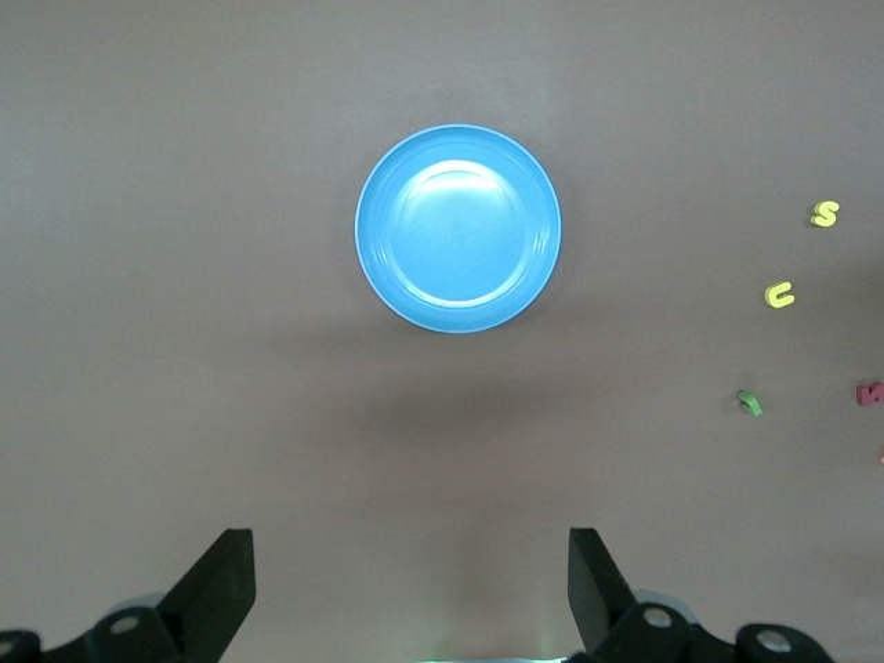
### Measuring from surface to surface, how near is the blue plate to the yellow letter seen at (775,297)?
22 centimetres

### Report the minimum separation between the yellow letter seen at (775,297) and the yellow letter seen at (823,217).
6 centimetres

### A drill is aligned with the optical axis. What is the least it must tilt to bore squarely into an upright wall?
77 degrees

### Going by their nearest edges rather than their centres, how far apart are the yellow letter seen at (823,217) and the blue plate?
25 centimetres

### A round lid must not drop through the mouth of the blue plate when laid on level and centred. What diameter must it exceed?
18 centimetres

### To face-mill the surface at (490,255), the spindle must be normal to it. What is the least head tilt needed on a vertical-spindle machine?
3 degrees

